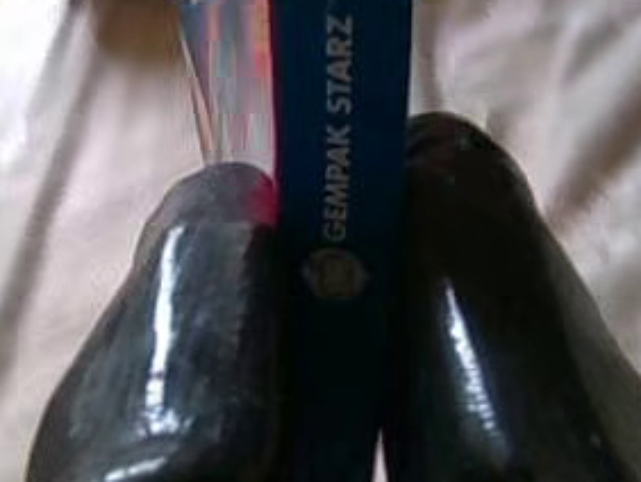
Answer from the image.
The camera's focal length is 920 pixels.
Along the viewing direction, how far away is point (x=32, y=135), in millimeters?
681 mm
What's the camera depth reading for point (x=314, y=37), in millimeters?
66 mm
Is point (x=553, y=244) located more distant from the camera compared to point (x=107, y=42)?
Nope
Point (x=512, y=92) is it farther from camera than point (x=501, y=212)?
Yep
Checking: how far is point (x=107, y=42) from point (x=512, y=92), in millimeters?
380 mm
